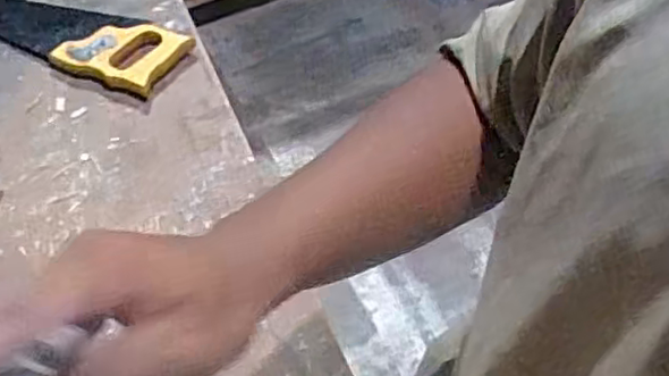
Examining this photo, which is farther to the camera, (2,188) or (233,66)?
(233,66)

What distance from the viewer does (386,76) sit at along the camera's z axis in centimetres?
193.5

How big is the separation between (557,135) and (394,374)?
3.888 ft

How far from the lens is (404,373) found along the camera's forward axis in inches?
57.46

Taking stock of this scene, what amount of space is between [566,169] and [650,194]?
6.1cm

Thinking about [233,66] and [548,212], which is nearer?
[548,212]

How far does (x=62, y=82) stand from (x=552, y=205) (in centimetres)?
68.4

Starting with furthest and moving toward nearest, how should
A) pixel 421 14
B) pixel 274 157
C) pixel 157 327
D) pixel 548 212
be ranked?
1. pixel 421 14
2. pixel 274 157
3. pixel 548 212
4. pixel 157 327

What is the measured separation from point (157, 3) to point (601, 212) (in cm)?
75.3

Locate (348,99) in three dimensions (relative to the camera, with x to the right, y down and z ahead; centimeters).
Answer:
(3.5, -22.3, 188.0)

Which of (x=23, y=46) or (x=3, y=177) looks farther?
(x=23, y=46)

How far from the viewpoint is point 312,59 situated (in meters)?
1.891

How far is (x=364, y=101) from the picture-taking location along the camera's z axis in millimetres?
1898

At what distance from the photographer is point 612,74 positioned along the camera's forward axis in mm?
295

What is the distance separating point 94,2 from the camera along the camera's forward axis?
93.8cm

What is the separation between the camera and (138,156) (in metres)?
0.811

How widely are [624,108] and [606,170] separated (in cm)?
2.4

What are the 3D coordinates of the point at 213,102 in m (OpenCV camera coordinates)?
(-0.138, -0.097, 0.839)

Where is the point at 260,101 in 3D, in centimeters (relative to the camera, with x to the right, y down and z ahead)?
(-18.2, -21.1, 181.3)

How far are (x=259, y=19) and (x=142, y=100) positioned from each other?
3.644ft

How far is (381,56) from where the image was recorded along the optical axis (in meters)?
1.947

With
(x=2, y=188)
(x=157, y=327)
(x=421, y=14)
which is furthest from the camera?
(x=421, y=14)

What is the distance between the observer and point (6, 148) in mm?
810
